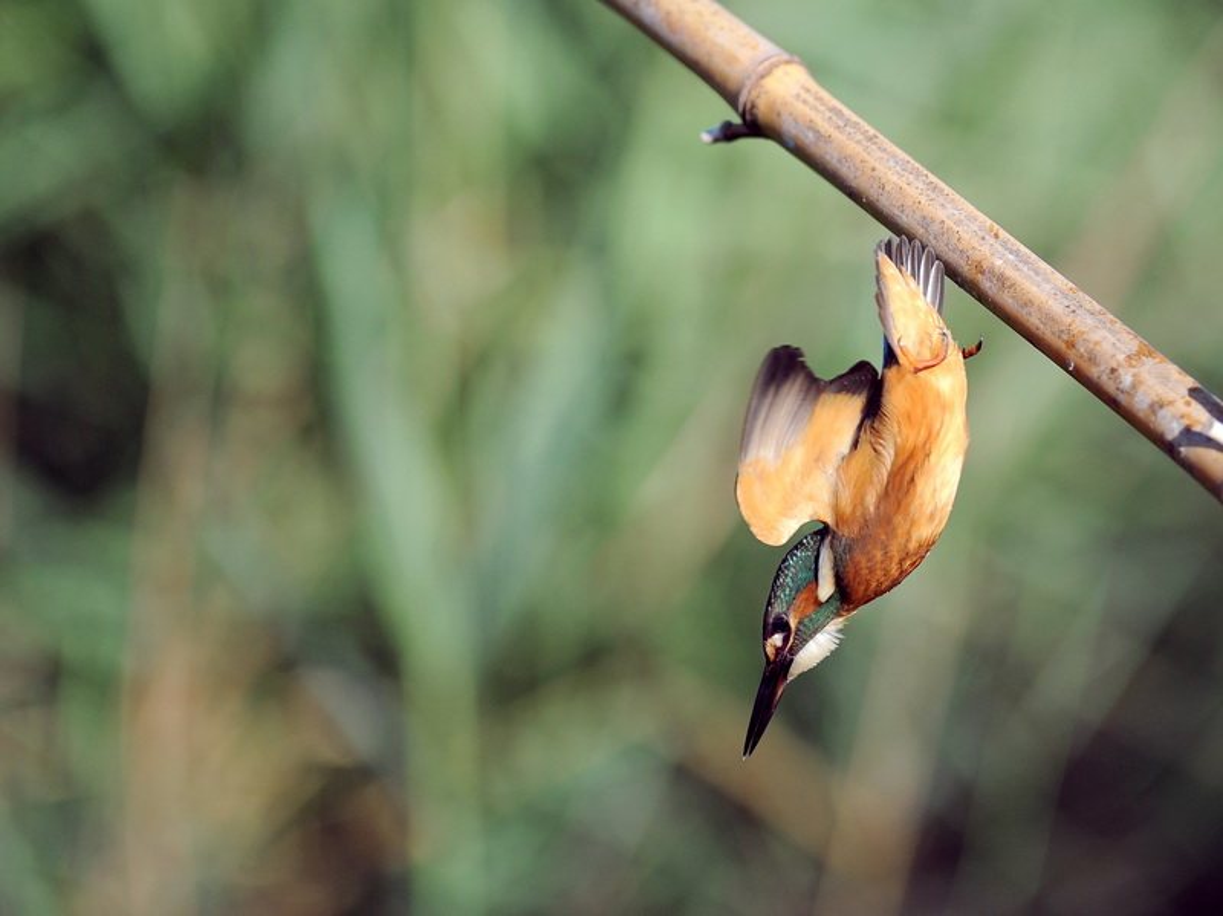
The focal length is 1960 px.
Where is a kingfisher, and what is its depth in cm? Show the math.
Location: (855, 467)
Edge pixels: (745, 756), (928, 251)
Size in pixels = √((928 - 745)² + (756 - 251)²) = 537 px
True size ≈ 8.5 cm
Distance from the camera = focal length · true size / size in pixels = 1960 · 8.5 / 537 = 31.0 cm
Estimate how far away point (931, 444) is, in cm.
29.3
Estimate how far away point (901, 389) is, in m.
0.303
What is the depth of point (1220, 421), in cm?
24.7
